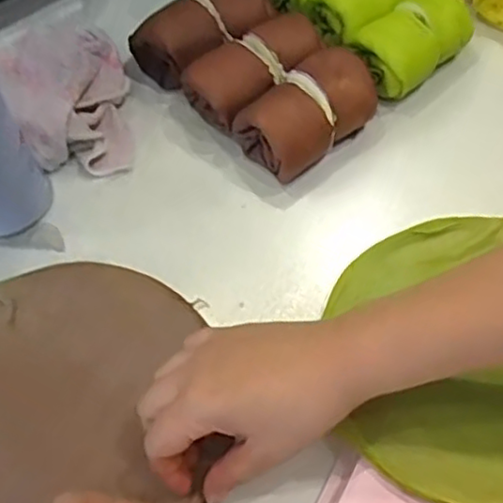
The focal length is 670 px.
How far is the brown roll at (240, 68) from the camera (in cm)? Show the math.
Opposite edges: (195, 109), (301, 15)
Real size ≈ 11.2 cm
Size in the image = √((301 − 195)² + (109 − 15)²) = 142 px
Distance = focal length × real size / size in the image = 670 × 11.2 / 142 = 52.8 cm
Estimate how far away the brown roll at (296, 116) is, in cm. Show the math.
Opposite edges: (249, 157), (367, 65)
Real size ≈ 11.4 cm
Size in the image = √((367 − 249)² + (157 − 65)²) = 150 px
Distance = focal length × real size / size in the image = 670 × 11.4 / 150 = 50.9 cm
